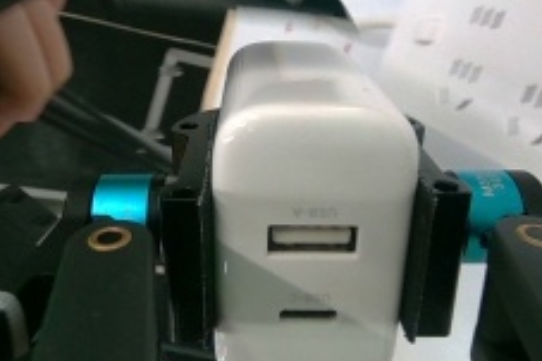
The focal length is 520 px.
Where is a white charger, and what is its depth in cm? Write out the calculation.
Position in the image: (313, 163)
Edges: (216, 218), (409, 218)
Apparent size = 409 - 216 = 193 px
Real size ≈ 3.1 cm
Depth = focal length * real size / apparent size = 520 * 3.1 / 193 = 8.4 cm
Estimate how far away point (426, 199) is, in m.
0.081
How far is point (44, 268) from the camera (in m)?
0.074
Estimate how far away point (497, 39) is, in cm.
22.3
